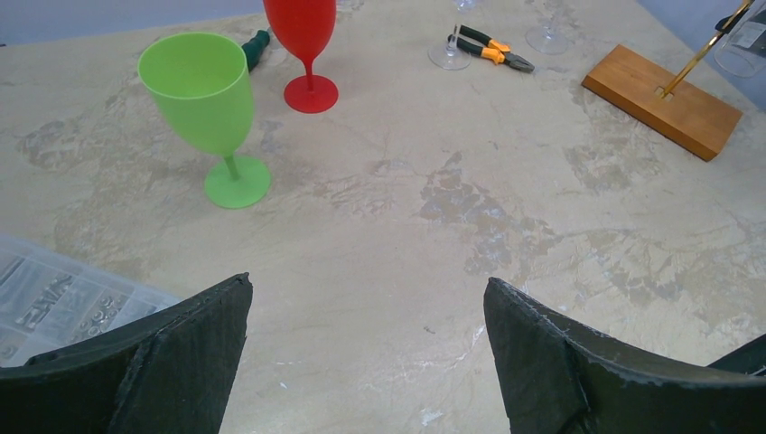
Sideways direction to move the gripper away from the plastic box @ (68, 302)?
Right.

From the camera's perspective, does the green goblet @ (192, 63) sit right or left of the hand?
Left.

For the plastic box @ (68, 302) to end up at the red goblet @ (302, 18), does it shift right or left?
Right.

